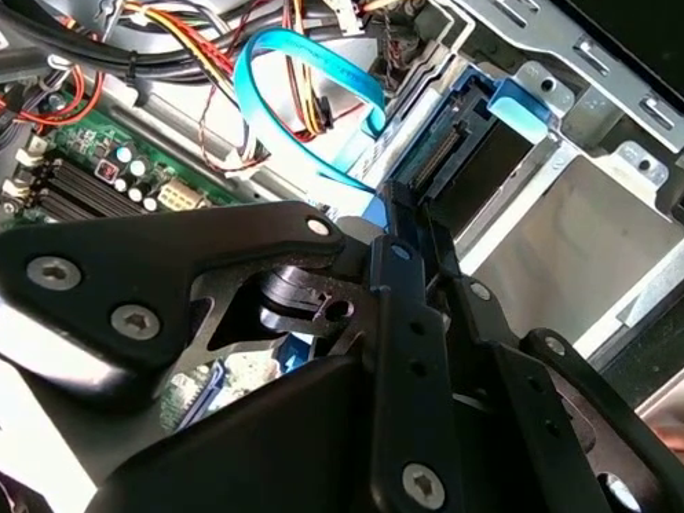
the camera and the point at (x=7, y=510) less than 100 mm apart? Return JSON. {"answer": false}
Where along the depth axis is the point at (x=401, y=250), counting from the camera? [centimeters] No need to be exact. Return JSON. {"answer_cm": 12}
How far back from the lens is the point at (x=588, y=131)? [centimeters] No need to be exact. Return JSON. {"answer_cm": 15}
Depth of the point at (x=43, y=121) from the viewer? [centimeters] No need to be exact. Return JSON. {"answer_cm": 27}
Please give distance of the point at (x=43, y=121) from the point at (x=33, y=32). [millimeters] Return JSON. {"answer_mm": 70}
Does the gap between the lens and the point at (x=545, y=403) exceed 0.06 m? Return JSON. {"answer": true}
